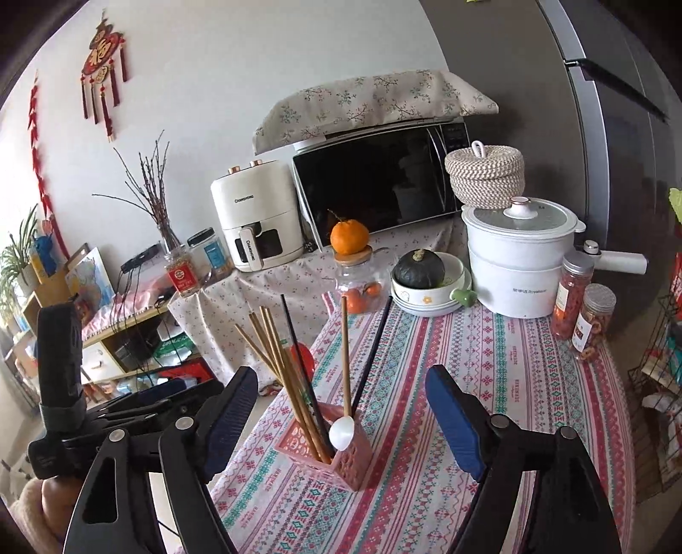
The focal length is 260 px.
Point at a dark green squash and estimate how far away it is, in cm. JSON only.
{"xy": [420, 268], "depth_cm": 47.3}
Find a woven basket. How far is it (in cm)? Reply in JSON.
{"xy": [486, 176], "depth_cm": 36.3}
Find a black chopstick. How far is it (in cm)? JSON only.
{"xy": [387, 308], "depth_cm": 55.1}
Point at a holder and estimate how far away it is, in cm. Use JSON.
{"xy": [346, 470], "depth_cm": 24.1}
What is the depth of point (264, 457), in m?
0.331
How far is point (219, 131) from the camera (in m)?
0.704
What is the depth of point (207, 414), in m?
0.075
